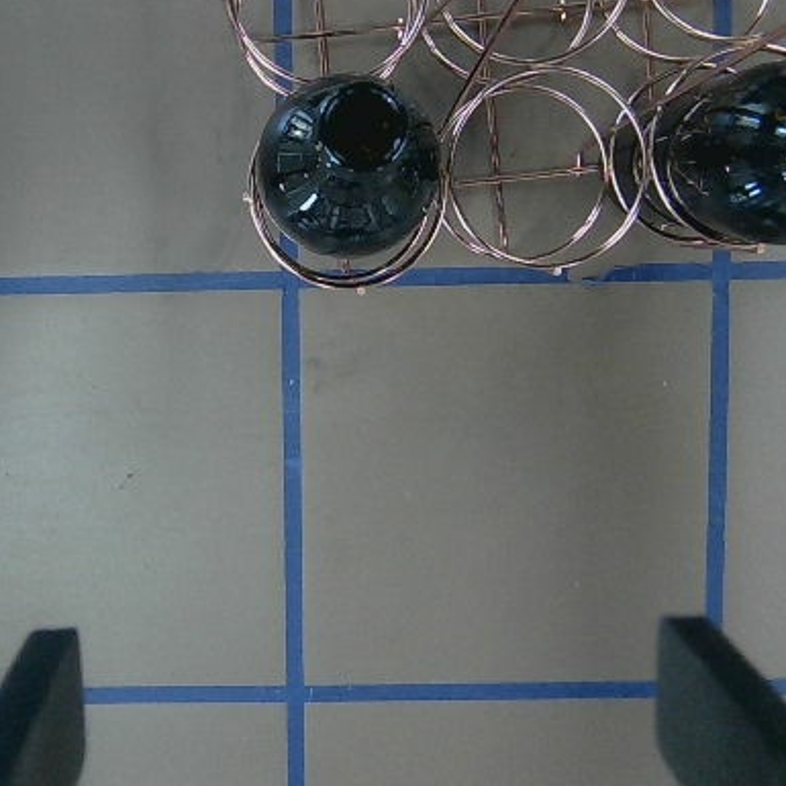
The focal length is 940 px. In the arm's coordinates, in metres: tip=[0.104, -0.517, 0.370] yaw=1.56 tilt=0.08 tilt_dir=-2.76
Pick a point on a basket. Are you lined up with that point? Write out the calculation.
Basket: pixel (531, 9)
Spot straight below the gripper: (336, 385)
Offset right in the image ~ 0.108 m
Offset up in the image ~ 0.205 m
Image right, in the arm's axes = (cos(yaw), sin(yaw)) = (cos(1.56), sin(1.56)) = (0.011, 1.000)
Image up, in the arm's axes = (-sin(yaw), cos(yaw)) = (-1.000, 0.011)
Move = offset right * image right + offset up * image up = 0.108 * (0.011, 1.000) + 0.205 * (-1.000, 0.011) = (-0.204, 0.110) m
New position = tip + move = (0.104, -0.517) + (-0.204, 0.110) = (-0.100, -0.407) m
Distance to move = sqrt((-0.204)**2 + 0.110**2) = 0.232 m
Lined up (within 0.02 m)? 0.232 >= 0.02, so no
